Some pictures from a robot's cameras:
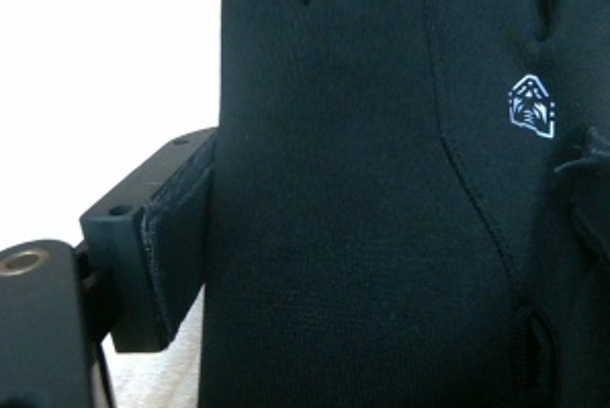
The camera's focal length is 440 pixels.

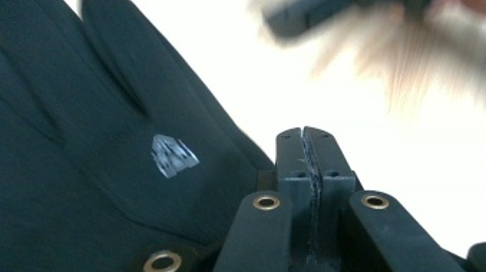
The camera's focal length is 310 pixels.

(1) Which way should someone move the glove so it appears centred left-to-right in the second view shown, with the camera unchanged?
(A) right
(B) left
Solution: A
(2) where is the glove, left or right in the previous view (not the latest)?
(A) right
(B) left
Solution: A
